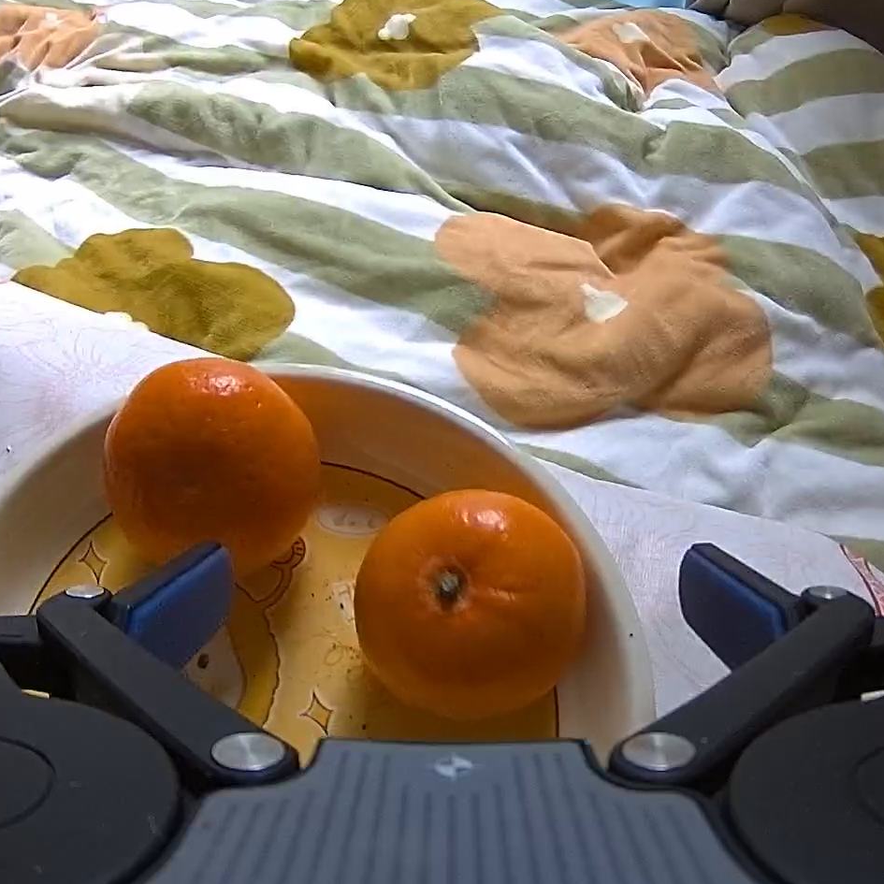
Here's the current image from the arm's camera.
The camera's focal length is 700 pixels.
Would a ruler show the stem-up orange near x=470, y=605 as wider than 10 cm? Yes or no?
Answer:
no
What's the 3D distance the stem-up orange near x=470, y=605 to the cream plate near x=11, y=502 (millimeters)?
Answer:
142
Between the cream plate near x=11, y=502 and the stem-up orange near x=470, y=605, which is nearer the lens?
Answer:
stem-up orange
